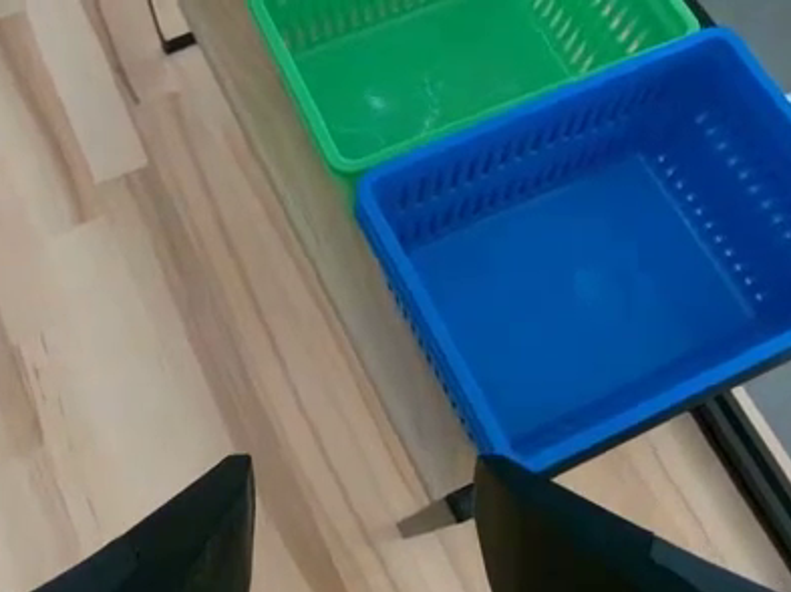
Before approaching the green basket at [403, 69], the arm must first move 1.3 inches right and 3.2 inches up.
Looking down the gripper's axis, the fingertips are behind the green basket at [403, 69] by 10.0 inches.
My fingers reach the blue basket at [630, 240] once I move 4.9 inches right, 0.4 inches up and 7.2 inches forward.
